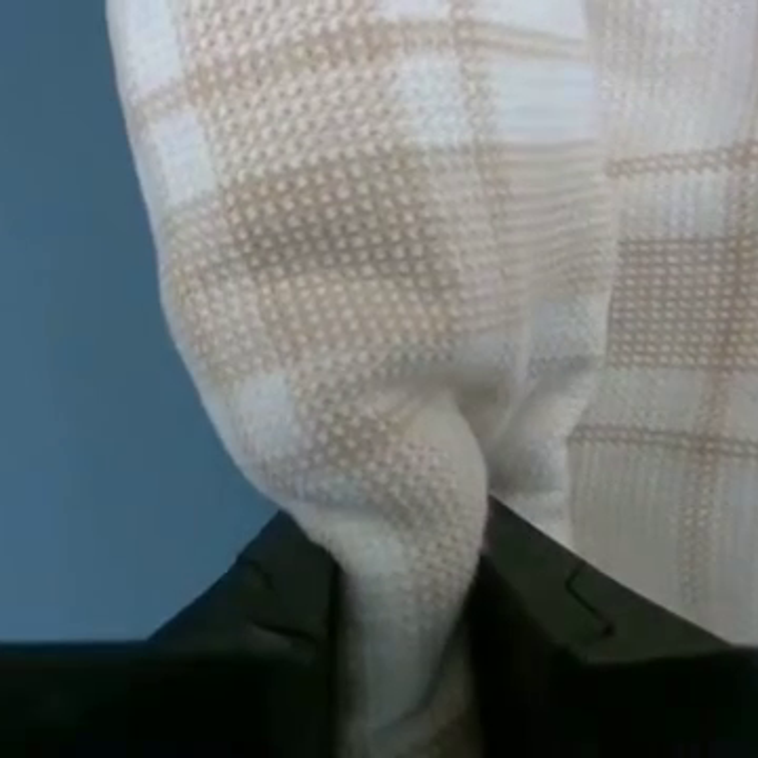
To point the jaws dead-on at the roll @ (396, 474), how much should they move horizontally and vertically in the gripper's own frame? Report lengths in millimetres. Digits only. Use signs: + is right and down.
-4, -21
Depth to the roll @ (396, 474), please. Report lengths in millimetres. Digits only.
72
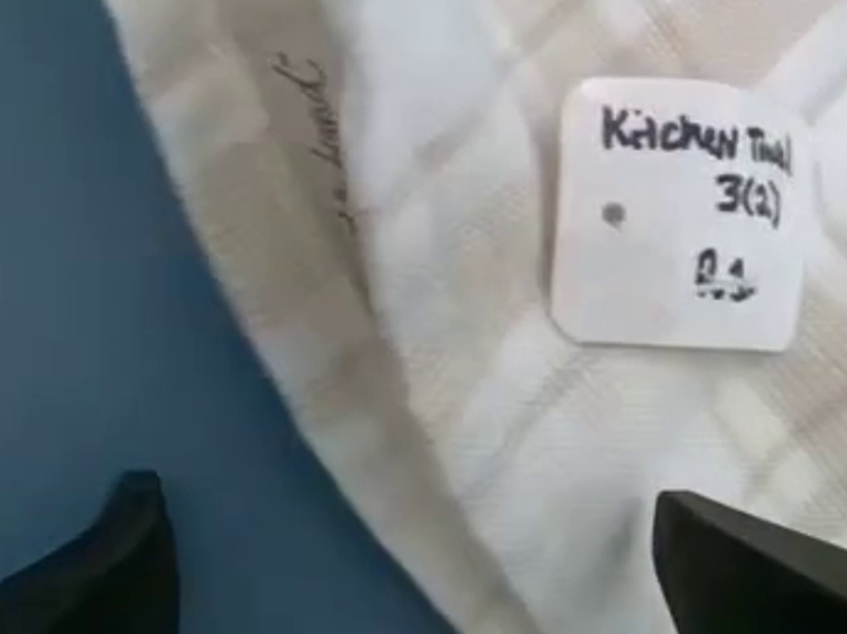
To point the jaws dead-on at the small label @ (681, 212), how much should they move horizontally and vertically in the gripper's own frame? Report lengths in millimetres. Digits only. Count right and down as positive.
39, -41
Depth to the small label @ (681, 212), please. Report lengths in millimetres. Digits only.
116
